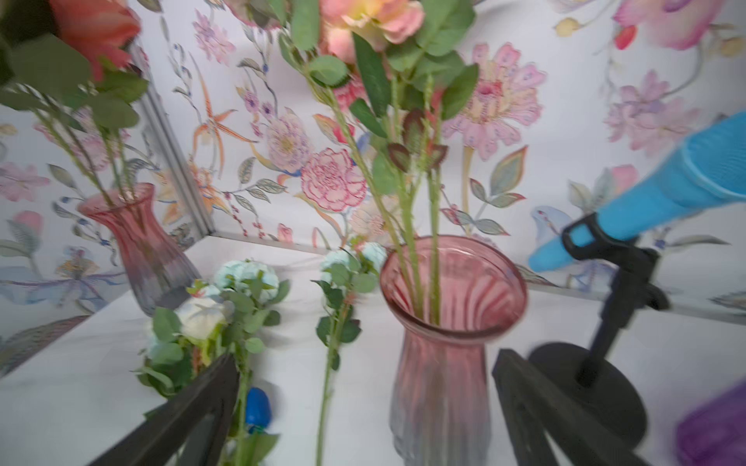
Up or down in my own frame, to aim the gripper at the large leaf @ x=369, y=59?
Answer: The gripper should go up.
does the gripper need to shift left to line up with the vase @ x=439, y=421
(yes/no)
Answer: No
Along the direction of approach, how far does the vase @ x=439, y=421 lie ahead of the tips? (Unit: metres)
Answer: 0.058 metres or so.
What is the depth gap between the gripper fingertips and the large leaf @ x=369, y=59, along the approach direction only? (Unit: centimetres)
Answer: Approximately 13.3 centimetres.
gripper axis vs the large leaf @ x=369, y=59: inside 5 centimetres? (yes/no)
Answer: No
